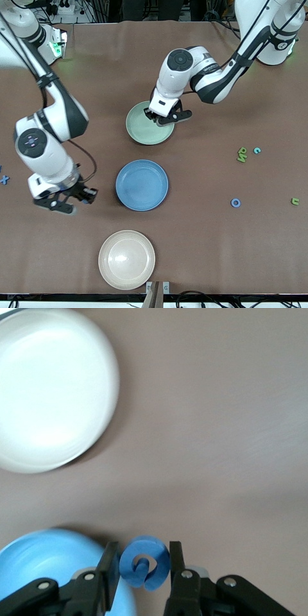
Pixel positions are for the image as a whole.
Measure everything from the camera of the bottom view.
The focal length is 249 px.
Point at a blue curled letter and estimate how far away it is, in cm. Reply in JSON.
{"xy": [143, 563], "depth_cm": 14.9}
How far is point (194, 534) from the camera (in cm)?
29.4
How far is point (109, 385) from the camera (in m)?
0.309
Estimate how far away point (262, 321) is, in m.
0.289
